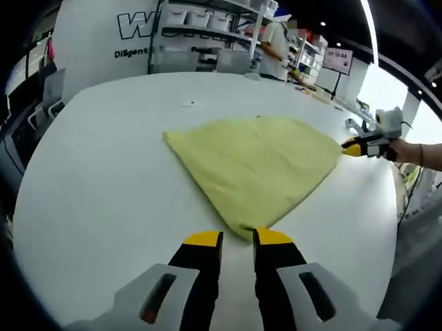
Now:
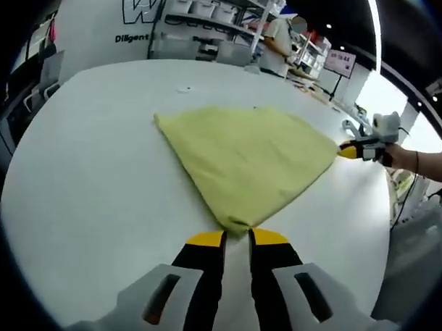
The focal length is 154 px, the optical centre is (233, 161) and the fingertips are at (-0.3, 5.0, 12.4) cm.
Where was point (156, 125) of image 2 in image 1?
[165, 143]
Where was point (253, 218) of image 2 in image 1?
[262, 223]
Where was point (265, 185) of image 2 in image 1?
[272, 193]
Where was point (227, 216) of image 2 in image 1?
[239, 223]
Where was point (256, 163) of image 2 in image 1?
[263, 172]
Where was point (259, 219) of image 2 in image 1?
[266, 224]
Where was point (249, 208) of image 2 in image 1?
[258, 215]
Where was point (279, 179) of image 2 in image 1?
[285, 186]
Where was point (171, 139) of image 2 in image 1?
[182, 157]
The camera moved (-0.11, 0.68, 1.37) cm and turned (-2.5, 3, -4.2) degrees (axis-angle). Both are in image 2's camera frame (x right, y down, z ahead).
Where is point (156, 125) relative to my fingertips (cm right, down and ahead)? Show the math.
In image 1: (165, 143)
Lens distortion: too large to triangulate
Depth by eye ≈ 21.1 cm
Right of the camera ≈ -11.9 cm
Down from the camera ≈ -5.6 cm
Offset = (right, down, depth) − fingertips = (-11.9, -5.6, 21.1) − (-0.3, 5.0, 12.4) = (-11.6, -10.6, 8.7) cm
Would closing now pinch that exact spot? no
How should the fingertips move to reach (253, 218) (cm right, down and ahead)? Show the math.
In image 1: (262, 223)
Lens distortion: small
Corrected for the turn = (262, 223) rotated by (2.5, -3, 4.2) degrees = (249, 216)
Shift in x = 249 − 253 = -4 px, too small to triangulate
Depth by eye ≈ 13.8 cm
Right of the camera ≈ 1.9 cm
Down from the camera ≈ 5.3 cm
Offset = (right, down, depth) − fingertips = (1.9, 5.3, 13.8) − (-0.3, 5.0, 12.4) = (2.2, 0.3, 1.4) cm
Would closing now pinch that exact spot? maybe
